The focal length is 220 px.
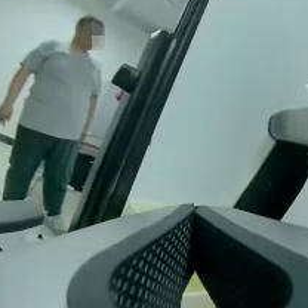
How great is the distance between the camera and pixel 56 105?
1.430 meters

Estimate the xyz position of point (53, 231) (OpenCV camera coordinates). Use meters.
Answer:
(-0.775, 0.617, 1.759)

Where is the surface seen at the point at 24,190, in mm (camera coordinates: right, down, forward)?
(-853, 265, 1472)

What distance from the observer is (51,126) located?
1448mm

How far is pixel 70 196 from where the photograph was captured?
2.354 m

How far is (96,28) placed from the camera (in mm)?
1387

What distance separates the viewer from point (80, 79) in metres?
1.460

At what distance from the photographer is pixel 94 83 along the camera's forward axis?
5.140 ft

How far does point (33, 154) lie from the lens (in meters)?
1.459

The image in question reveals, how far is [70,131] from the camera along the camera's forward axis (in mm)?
1534

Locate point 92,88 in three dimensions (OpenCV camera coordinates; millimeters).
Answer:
(-454, -457, 1574)

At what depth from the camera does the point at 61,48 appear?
136.1cm
